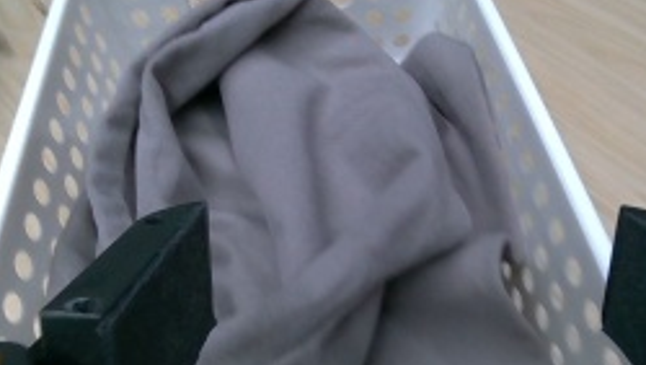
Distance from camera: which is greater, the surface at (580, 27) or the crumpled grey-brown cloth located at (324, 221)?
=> the surface at (580, 27)
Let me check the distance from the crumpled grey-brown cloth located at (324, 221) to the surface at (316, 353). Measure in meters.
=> around 0.042 meters
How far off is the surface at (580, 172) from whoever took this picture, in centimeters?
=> around 25.4 centimeters
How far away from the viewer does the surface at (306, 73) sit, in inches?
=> around 8.4 inches
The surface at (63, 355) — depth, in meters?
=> around 0.064 meters
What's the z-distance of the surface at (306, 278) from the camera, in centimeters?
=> around 15.2 centimeters
